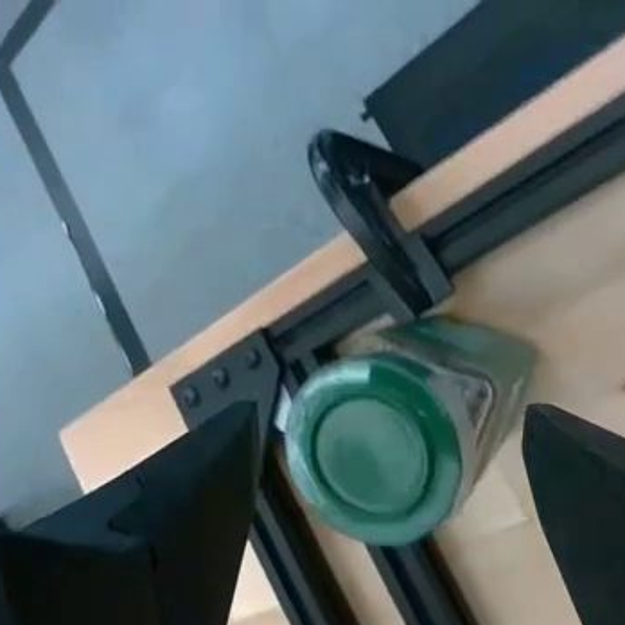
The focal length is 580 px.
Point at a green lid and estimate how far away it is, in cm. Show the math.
Pixel: (374, 440)
Edges: (333, 365), (414, 540)
Size in the image = √((414 − 333)² + (540 − 365)²) = 193 px
Real size ≈ 4.5 cm
Distance from the camera = focal length × real size ÷ size in the image = 580 × 4.5 ÷ 193 = 13.5 cm
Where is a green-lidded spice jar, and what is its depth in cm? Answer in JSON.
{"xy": [404, 412], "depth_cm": 13.1}
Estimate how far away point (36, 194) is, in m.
1.599
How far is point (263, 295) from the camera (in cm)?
26.5
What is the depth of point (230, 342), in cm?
27.4
